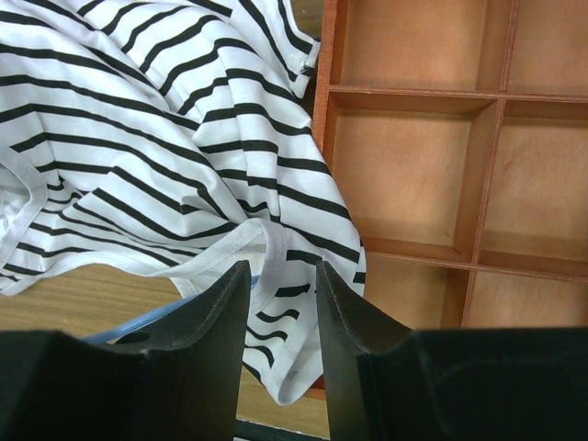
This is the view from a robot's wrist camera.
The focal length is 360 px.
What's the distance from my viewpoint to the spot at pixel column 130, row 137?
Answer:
22.3 cm, roughly.
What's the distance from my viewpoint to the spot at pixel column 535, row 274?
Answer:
17.8 cm, roughly.
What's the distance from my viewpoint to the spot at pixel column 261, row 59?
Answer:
19.2 cm, roughly.
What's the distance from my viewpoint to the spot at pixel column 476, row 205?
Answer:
18.5 cm, roughly.
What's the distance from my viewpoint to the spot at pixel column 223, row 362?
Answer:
9.6 cm, roughly.
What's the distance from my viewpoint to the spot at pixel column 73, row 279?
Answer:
29.3 cm, roughly.
